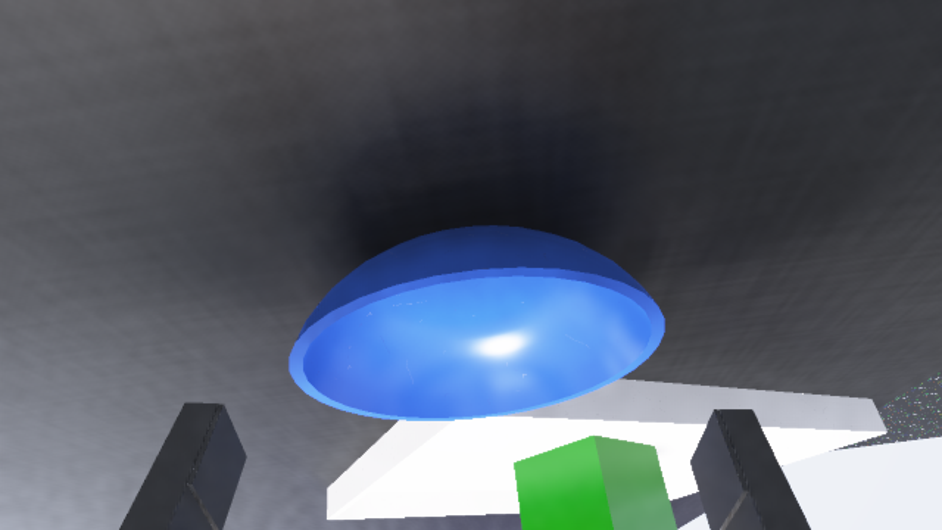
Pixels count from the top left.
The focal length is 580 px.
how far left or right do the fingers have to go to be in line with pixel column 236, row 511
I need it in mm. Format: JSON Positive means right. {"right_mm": -152}
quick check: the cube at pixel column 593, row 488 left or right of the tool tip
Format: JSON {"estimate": "right"}
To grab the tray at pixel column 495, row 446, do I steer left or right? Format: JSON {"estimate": "right"}
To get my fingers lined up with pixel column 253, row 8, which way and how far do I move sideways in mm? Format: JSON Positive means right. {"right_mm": -30}
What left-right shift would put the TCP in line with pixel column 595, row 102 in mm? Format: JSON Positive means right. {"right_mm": 23}
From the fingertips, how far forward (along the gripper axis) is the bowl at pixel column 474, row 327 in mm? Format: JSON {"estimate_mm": 45}
